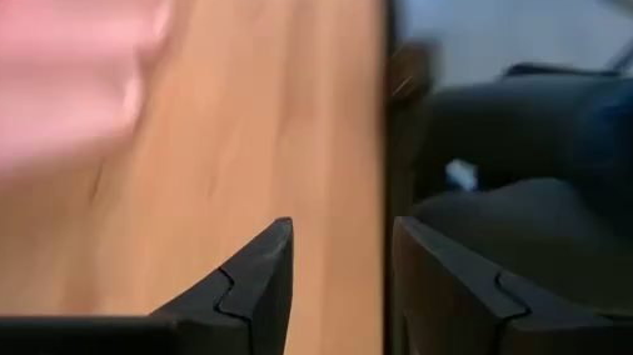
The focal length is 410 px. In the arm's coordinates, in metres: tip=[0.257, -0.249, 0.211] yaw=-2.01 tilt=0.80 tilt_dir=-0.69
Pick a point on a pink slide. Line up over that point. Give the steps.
Pink slide: pixel (40, 105)
Where the gripper would land: (239, 307)
Error right in the image ≈ -0.169 m
Error up in the image ≈ 0.150 m
Image right, in the arm's axes = (cos(yaw), sin(yaw)) = (cos(-2.01), sin(-2.01)) = (-0.425, -0.905)
Image up, in the arm's axes = (-sin(yaw), cos(yaw)) = (0.905, -0.425)
Move = error right × image right + error up × image up = -0.169 × (-0.425, -0.905) + 0.150 × (0.905, -0.425) = (0.208, 0.089) m
Goal = tip + move = (0.257, -0.249) + (0.208, 0.089) = (0.465, -0.160) m
Distance to move = √(0.208² + 0.089²) = 0.226 m
Lined up before moving (within 0.02 m)? 0.226 ≥ 0.02, so no
